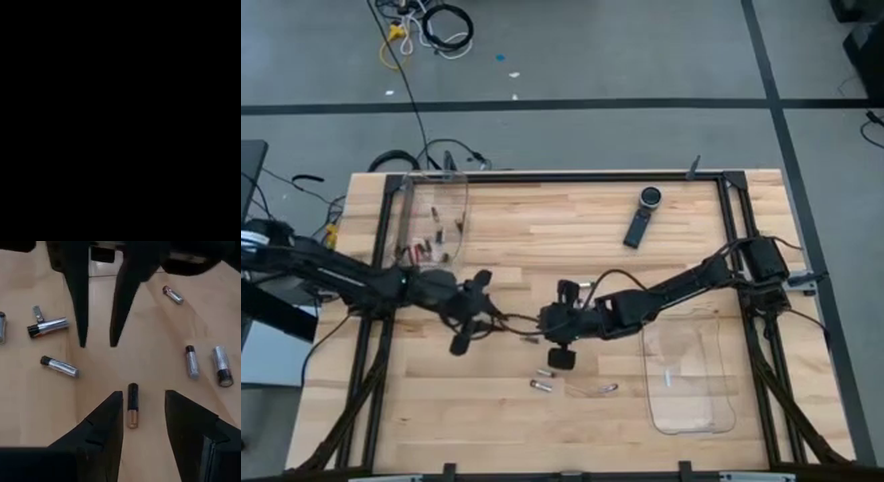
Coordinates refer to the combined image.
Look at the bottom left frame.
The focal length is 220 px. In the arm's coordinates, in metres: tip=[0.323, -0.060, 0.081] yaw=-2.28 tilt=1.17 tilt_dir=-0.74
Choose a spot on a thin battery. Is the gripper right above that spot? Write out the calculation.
Thin battery: pixel (132, 405)
Going straight down, the gripper lands at: (128, 466)
Offset right in the picture ≈ 0.005 m
Offset up in the picture ≈ 0.051 m
Picture right, in the arm's axes = (cos(yaw), sin(yaw)) = (cos(-2.28), sin(-2.28)) = (-0.651, -0.759)
Picture up, in the arm's axes = (-sin(yaw), cos(yaw)) = (0.759, -0.651)
Move = offset right × picture right + offset up × picture up = 0.005 × (-0.651, -0.759) + 0.051 × (0.759, -0.651) = (0.035, -0.037) m
Target = tip + move = (0.323, -0.060) + (0.035, -0.037) = (0.358, -0.097) m
Distance to move = √(0.035² + (-0.037)²) = 0.051 m
Lined up (within 0.02 m)? 0.051 ≥ 0.02, so no
